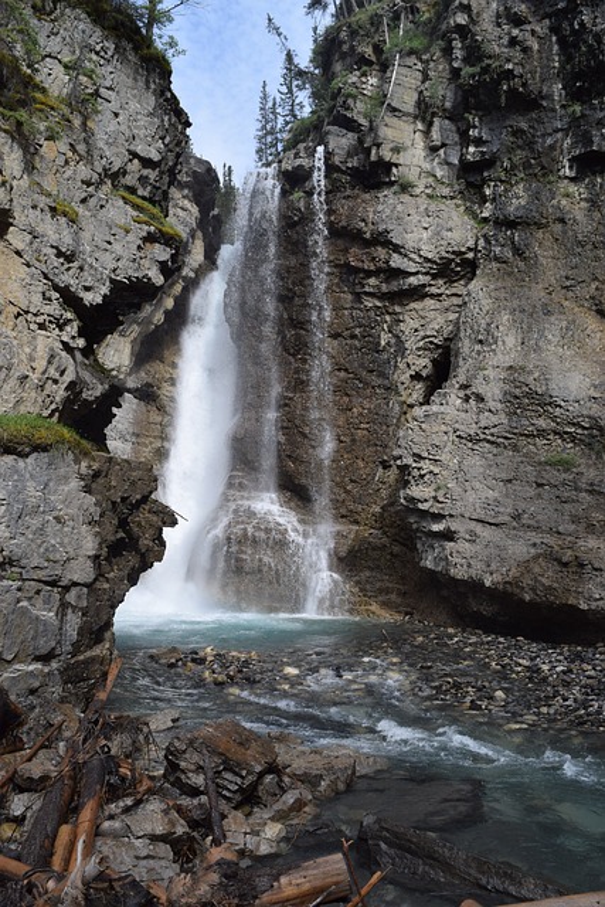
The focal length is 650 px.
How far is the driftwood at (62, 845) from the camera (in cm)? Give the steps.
Edges: (68, 823), (57, 873)
Physical size ≈ 39.8 cm
Size in pixels = √((68 − 57)² + (873 − 823)²) = 51 px
Distance from the camera = focal length × physical size / size in pixels = 650 × 39.8 / 51 = 507.3 cm
